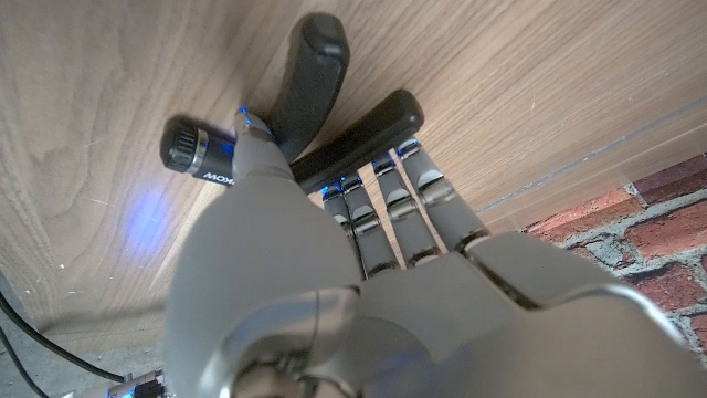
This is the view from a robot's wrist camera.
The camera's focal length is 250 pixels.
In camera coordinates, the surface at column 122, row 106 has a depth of 9.7 centimeters.
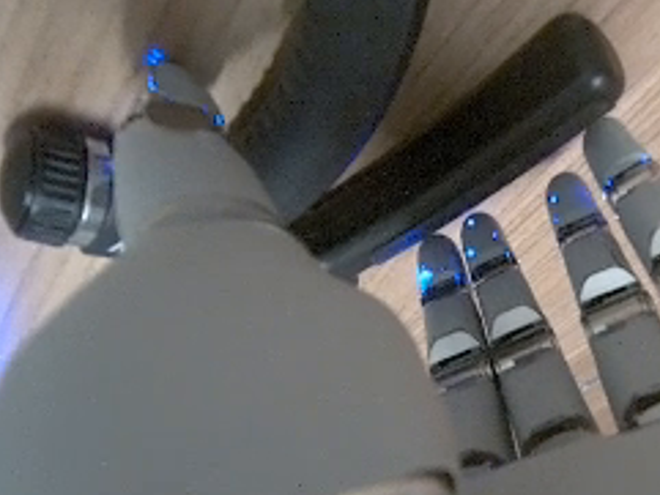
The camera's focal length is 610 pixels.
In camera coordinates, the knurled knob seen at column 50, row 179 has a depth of 14.3 centimeters.
